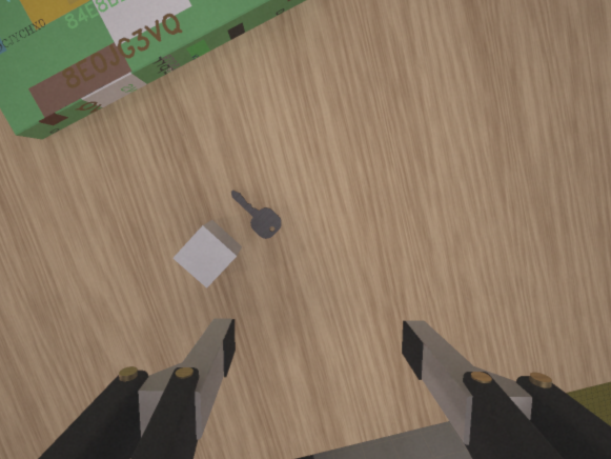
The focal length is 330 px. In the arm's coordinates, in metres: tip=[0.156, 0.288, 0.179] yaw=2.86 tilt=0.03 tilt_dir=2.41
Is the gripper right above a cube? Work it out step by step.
Cube: at (208, 253)
Going straight down, the gripper lands at: (301, 260)
Error right in the image ≈ -0.062 m
Error up in the image ≈ 0.012 m
Image right, in the arm's axes = (cos(yaw), sin(yaw)) = (cos(2.86), sin(2.86)) = (-0.961, 0.278)
Image up, in the arm's axes = (-sin(yaw), cos(yaw)) = (-0.278, -0.961)
Move = error right × image right + error up × image up = -0.062 × (-0.961, 0.278) + 0.012 × (-0.278, -0.961) = (0.056, -0.029) m
New position = tip + move = (0.156, 0.288) + (0.056, -0.029) = (0.212, 0.259) m
Length of the move = √(0.056² + (-0.029)²) = 0.063 m
Lined up (within 0.02 m)? 0.063 ≥ 0.02, so no
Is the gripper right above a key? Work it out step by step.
Key: at (260, 217)
Going straight down, the gripper lands at: (301, 260)
Error right in the image ≈ -0.030 m
Error up in the image ≈ 0.033 m
Image right, in the arm's axes = (cos(yaw), sin(yaw)) = (cos(2.86), sin(2.86)) = (-0.961, 0.278)
Image up, in the arm's axes = (-sin(yaw), cos(yaw)) = (-0.278, -0.961)
Move = error right × image right + error up × image up = -0.030 × (-0.961, 0.278) + 0.033 × (-0.278, -0.961) = (0.020, -0.040) m
New position = tip + move = (0.156, 0.288) + (0.020, -0.040) = (0.176, 0.248) m
Length of the move = √(0.020² + (-0.040)²) = 0.045 m
Lined up (within 0.02 m)? 0.045 ≥ 0.02, so no
